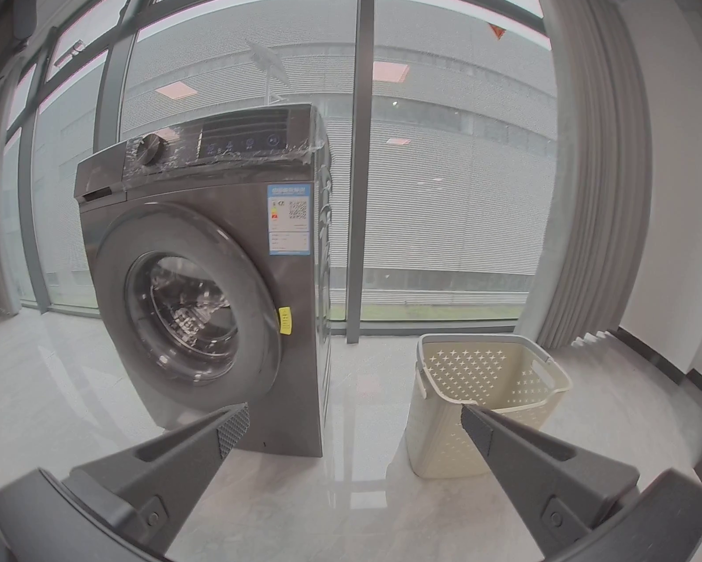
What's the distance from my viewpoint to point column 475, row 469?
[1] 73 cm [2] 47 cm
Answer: 2
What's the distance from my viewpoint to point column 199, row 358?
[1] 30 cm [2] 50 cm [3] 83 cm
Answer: 2
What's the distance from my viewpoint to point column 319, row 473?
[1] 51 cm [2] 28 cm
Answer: 1
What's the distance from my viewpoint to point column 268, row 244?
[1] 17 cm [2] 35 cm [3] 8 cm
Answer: 2
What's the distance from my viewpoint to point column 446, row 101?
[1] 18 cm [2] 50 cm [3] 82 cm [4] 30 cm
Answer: 3
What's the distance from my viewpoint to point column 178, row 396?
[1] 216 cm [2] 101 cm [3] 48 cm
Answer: 3
